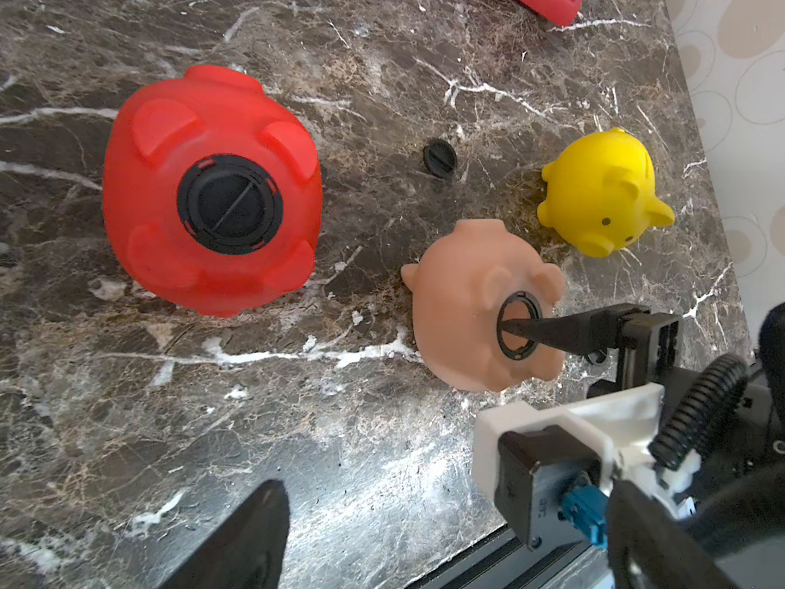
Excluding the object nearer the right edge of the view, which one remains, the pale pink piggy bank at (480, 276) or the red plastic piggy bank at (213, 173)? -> The red plastic piggy bank.
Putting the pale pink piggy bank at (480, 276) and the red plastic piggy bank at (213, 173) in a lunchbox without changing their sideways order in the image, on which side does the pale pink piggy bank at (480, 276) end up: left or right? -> Right.
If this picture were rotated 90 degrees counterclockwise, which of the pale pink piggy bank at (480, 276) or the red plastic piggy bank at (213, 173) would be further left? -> The red plastic piggy bank.
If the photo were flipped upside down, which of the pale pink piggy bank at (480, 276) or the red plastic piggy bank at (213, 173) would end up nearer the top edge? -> The pale pink piggy bank.
